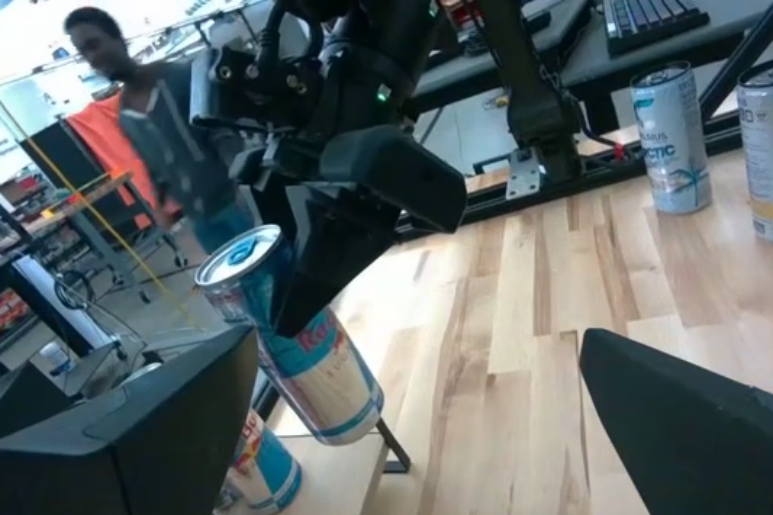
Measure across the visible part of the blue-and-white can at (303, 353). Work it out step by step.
True span ≈ 13.9 cm
Edges: (229, 242), (360, 438)
Span in the image = sqrt((360 - 229)^2 + (438 - 242)^2) = 236 px
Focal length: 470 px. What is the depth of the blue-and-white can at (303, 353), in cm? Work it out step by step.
Distance = focal length * true span / span in the image = 470 * 13.9 / 236 = 27.7 cm
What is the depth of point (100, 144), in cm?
477.3
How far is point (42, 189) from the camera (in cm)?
456.3
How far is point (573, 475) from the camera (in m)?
0.342
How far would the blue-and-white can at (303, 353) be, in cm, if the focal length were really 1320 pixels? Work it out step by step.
Distance = focal length * true span / span in the image = 1320 * 13.9 / 236 = 77.7 cm
